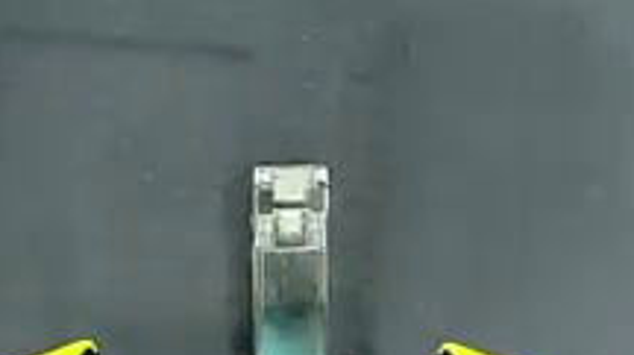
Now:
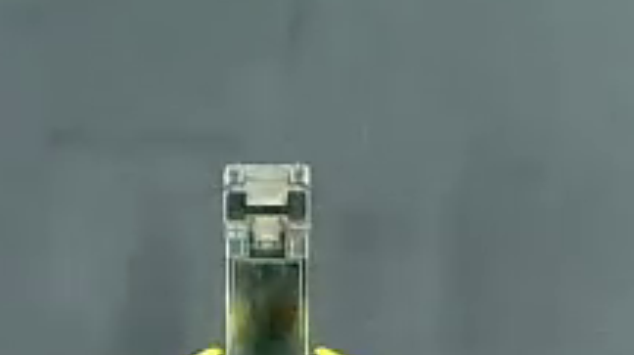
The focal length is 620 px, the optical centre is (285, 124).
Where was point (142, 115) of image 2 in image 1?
[118, 14]
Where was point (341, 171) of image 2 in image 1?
[361, 99]
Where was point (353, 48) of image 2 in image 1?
out of view
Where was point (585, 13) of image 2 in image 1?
out of view
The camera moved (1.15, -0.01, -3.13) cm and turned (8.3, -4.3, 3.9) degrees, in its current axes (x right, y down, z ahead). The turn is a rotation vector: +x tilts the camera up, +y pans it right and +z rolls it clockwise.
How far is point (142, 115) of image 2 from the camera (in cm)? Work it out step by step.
In image 1: (118, 14)
Lens distortion: too large to triangulate
Estimated depth ~ 16.3 cm
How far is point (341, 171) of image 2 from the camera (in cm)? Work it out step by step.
In image 1: (361, 99)
Lens distortion: small
Without the rotation = (361, 99) rotated by (-8.3, 4.3, -3.9) degrees = (410, 182)
Shift in x = 410 - 341 = 69 px
Pixels from centre = 410 - 285 = 125 px
Depth = (focal length * move right - pixels from centre * move ahead) / shift = (620 * 1.15 - 125 * (-3.13)) / 69 = (713 - (-391.25)) / 69 = 1104.25 / 69 = 16.0 cm
